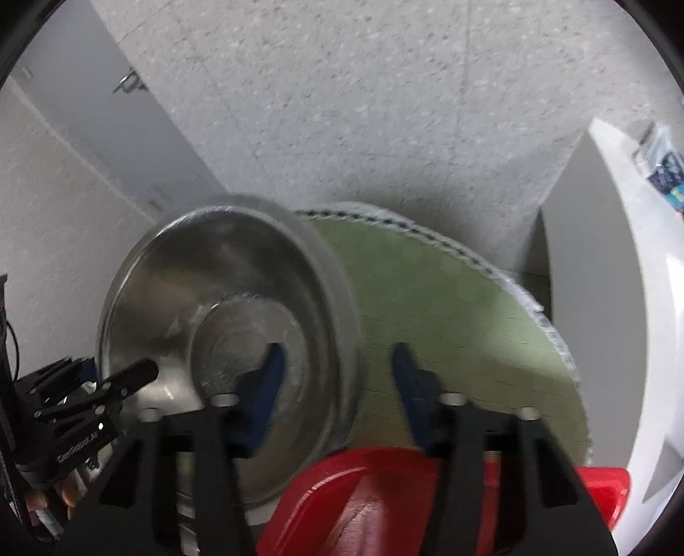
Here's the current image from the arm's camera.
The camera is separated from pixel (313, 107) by 54.4 cm.
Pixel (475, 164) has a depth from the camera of 56.2 cm.
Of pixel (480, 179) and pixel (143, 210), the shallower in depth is pixel (480, 179).
